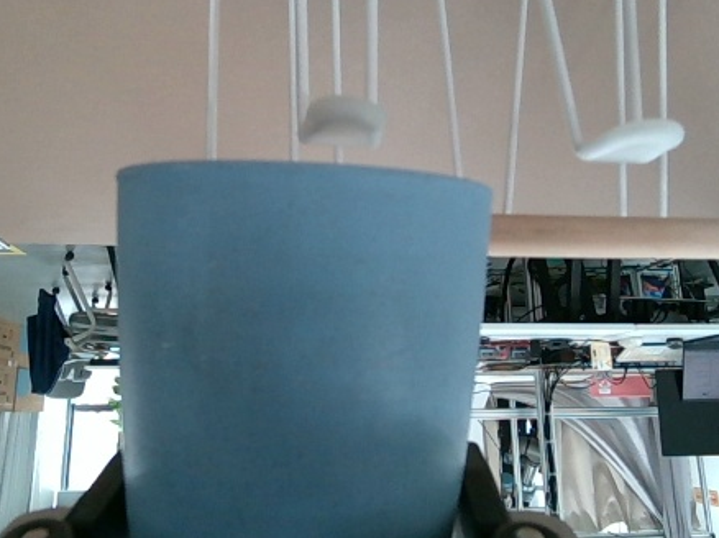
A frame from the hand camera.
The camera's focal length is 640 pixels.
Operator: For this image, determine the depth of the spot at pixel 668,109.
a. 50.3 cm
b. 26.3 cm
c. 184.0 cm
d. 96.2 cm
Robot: a.
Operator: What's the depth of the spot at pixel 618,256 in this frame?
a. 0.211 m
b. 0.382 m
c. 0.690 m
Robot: a.
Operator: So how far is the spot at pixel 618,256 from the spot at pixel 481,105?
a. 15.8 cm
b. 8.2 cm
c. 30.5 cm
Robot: c.
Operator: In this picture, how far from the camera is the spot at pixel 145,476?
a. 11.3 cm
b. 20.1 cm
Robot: a.
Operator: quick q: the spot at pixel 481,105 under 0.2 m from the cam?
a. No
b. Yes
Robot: a.
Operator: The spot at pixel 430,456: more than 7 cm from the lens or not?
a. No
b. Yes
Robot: b.
